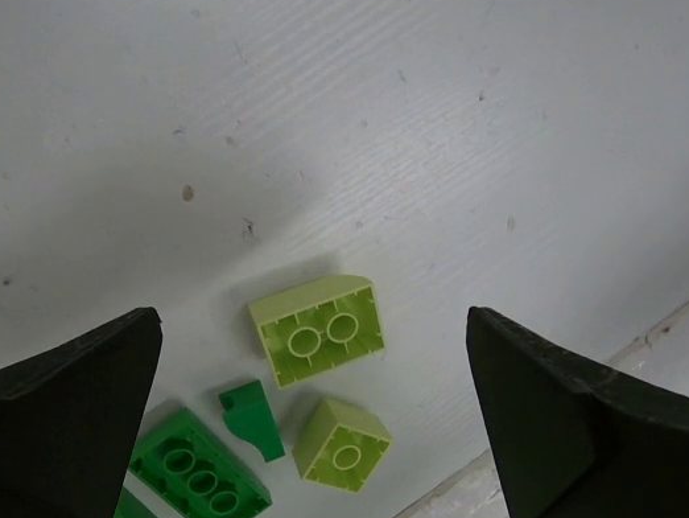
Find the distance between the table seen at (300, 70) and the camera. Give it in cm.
19 cm
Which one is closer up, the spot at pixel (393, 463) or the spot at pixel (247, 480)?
The spot at pixel (247, 480)
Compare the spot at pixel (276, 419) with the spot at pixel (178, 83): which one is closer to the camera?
The spot at pixel (178, 83)
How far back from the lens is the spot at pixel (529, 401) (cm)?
10 cm
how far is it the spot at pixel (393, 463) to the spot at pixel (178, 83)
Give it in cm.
21 cm
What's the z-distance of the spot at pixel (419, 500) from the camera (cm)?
28 cm
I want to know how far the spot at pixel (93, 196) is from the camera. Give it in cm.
18 cm
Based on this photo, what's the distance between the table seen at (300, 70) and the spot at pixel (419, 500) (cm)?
23 cm
